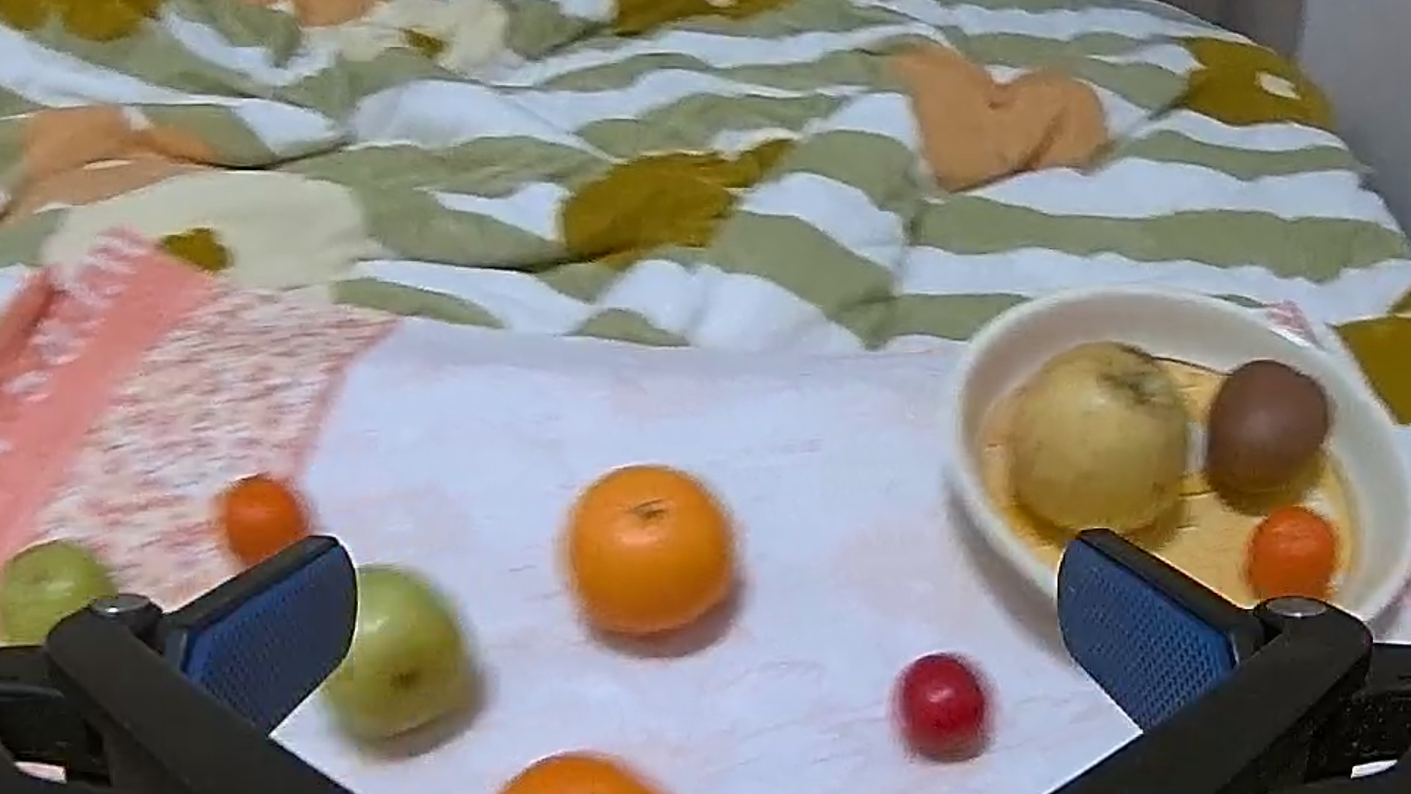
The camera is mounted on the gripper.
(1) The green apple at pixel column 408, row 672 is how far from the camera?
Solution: around 0.310m
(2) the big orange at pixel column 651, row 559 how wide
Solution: around 0.055m
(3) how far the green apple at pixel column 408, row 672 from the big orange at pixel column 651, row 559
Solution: around 0.085m
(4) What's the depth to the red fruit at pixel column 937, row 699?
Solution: around 0.318m
